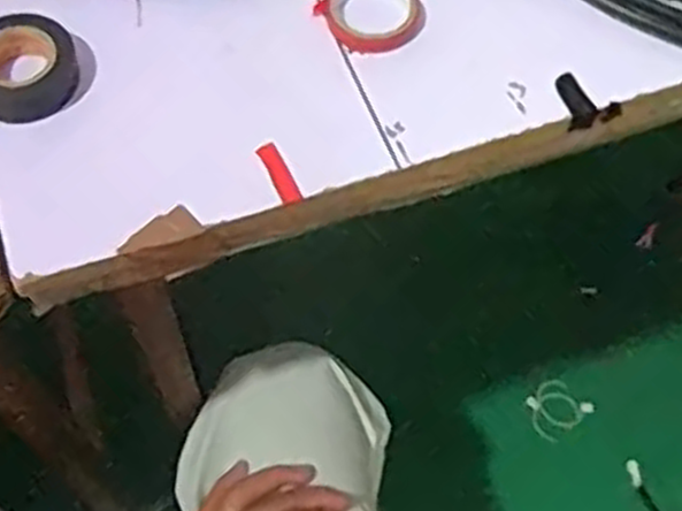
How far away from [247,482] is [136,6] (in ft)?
1.027

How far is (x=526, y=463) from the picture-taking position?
113.7cm

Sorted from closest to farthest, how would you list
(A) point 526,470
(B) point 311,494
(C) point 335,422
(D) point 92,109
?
(D) point 92,109, (B) point 311,494, (C) point 335,422, (A) point 526,470

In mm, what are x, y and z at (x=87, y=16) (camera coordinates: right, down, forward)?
(-129, -121, 443)

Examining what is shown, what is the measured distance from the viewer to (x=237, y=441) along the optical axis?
0.676 m

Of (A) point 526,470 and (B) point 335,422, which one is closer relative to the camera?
(B) point 335,422

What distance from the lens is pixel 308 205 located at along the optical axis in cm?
42.1

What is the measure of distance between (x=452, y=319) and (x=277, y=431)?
0.516 m

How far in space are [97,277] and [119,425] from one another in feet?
1.261

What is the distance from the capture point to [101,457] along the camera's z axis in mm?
757

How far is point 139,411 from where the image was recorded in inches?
30.08

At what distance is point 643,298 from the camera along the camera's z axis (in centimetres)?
115.2

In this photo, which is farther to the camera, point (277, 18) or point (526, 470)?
point (526, 470)

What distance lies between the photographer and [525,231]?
3.741 feet

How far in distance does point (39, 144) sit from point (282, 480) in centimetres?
28.5

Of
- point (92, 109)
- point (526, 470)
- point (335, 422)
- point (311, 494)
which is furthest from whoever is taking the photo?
point (526, 470)

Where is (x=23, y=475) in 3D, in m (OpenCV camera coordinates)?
(-0.256, 0.176, 0.736)

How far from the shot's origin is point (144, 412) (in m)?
0.765

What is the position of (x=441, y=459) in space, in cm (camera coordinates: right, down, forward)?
(11.8, 24.2, 113.3)

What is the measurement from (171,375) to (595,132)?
0.441m

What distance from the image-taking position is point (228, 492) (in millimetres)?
598

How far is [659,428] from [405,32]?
0.825 meters
